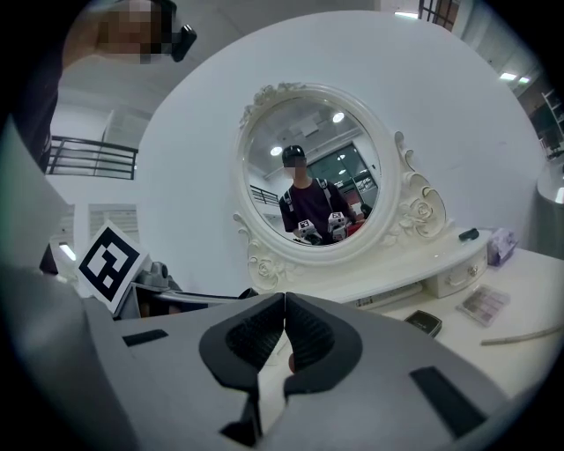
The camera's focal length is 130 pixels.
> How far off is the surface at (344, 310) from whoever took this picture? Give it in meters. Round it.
approx. 0.07 meters
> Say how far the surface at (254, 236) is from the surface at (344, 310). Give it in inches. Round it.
approx. 17 inches
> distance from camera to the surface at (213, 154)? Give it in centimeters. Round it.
approx. 55 centimeters
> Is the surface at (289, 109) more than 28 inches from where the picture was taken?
no
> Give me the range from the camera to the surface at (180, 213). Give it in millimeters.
approx. 705 millimeters
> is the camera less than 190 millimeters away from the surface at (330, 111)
no
